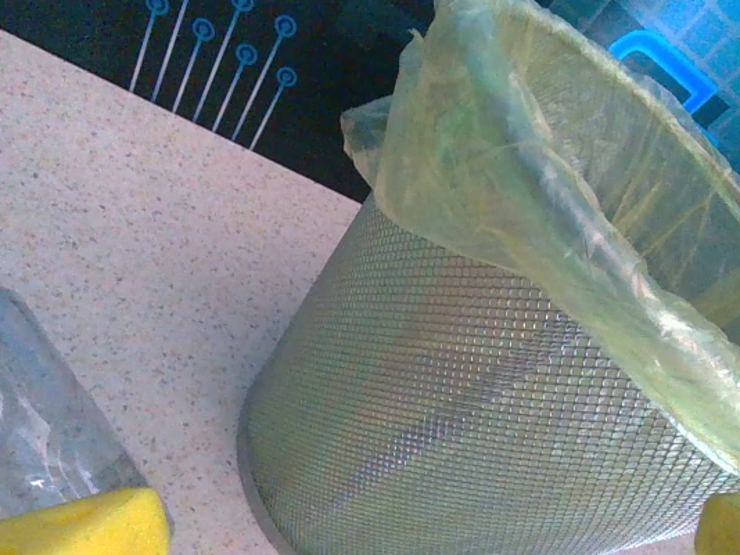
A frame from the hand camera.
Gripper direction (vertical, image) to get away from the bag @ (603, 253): down.
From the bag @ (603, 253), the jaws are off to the left as seen in the photo.
